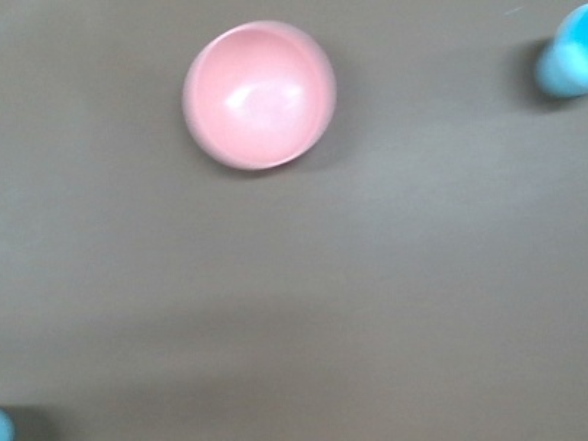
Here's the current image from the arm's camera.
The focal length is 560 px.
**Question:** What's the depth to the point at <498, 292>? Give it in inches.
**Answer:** 22.4in

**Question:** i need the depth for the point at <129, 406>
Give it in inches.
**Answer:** 23.3in

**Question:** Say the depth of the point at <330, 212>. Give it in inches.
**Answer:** 22.9in

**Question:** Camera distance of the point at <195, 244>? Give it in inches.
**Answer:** 23.2in

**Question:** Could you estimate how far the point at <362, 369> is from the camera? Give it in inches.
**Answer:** 22.7in

